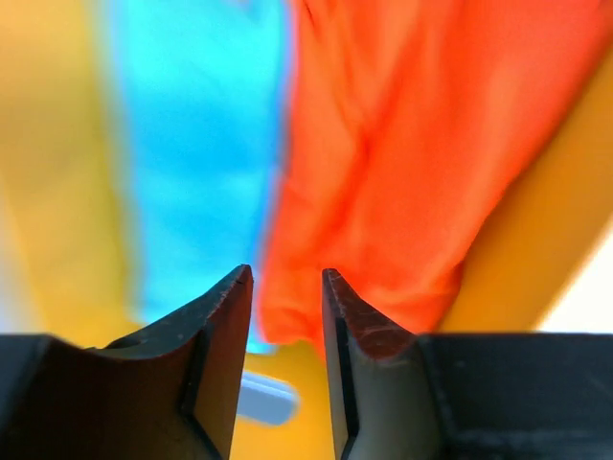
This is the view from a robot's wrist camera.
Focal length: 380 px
Query: Estimate the distance from the camera to pixel (257,441).
a) 506 millimeters
b) 237 millimeters
c) 162 millimeters
d) 346 millimeters
Result: b
Query: What is the distance between the camera and pixel (468,150)?
a) 140 millimeters
b) 75 millimeters
c) 262 millimeters
d) 40 millimeters
Result: a
Query: does pixel (500,30) sit closer to the lens than pixel (316,410) does
a) Yes
b) No
Result: a
Query: Who is nearer to the camera, pixel (449,62) or pixel (306,234)?
a) pixel (306,234)
b) pixel (449,62)
Result: b
Query: At what distance from the camera does pixel (126,137) appear?
a) 398 millimeters
b) 123 millimeters
c) 269 millimeters
d) 182 millimeters
Result: d
Query: Please determine how far apart pixel (468,150) and pixel (500,30) are.
a) 75 millimeters
b) 40 millimeters
c) 21 millimeters
d) 11 millimeters
Result: b
Query: How far does pixel (449,62) sit from pixel (306,234)?
a) 59 millimeters
b) 35 millimeters
c) 172 millimeters
d) 101 millimeters
Result: d
